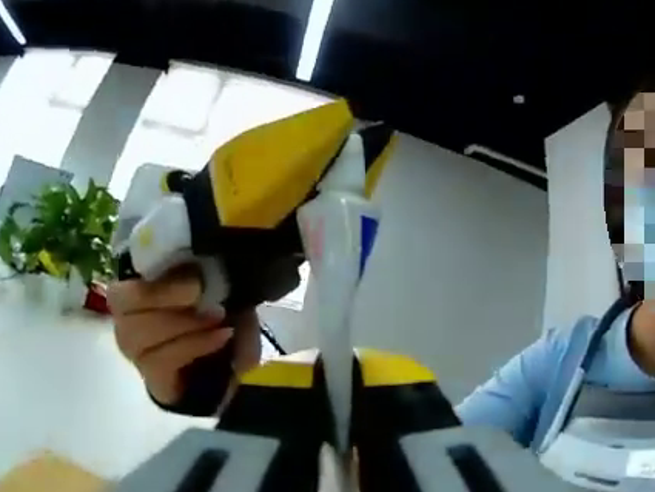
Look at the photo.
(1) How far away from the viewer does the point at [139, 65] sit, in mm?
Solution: 2323 mm
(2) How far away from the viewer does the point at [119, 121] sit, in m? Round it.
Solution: 2.21 m
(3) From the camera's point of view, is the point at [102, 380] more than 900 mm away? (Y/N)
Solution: N
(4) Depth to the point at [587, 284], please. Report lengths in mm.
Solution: 2037 mm
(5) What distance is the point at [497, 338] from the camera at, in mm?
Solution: 2556 mm
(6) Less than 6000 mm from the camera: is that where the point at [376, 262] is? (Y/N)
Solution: Y
